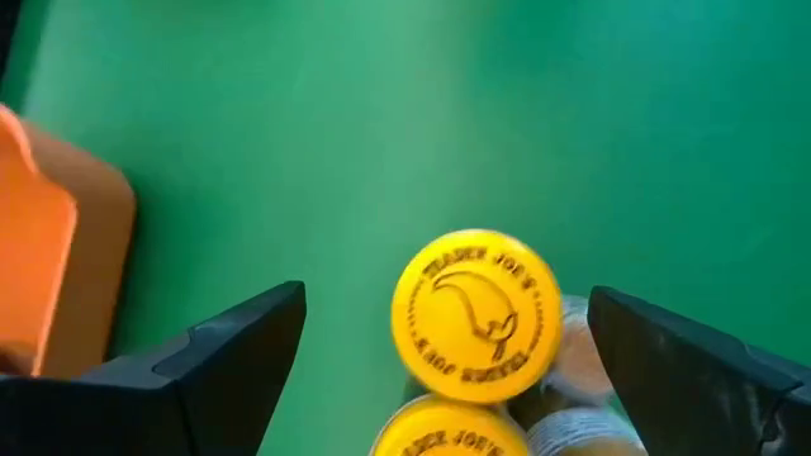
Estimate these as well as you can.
- camera to the yellow-lidded jar at (478, 316) distance pls
Report lengths in cm.
- Around 11.9 cm.
- How far am I from the small grey-topped jar at (577, 430), measured at the fingertips (cm)?
- Around 8.3 cm.
- What vertical offset, in the gripper frame, lies between the yellow-lidded jar at (478, 316) and the gripper's approach axis (cm)?
- Down by 0.8 cm.
- How far left/right must the TCP travel to sit in line with the yellow-lidded jar at (478, 316) (cm)?
- Right by 1.0 cm.
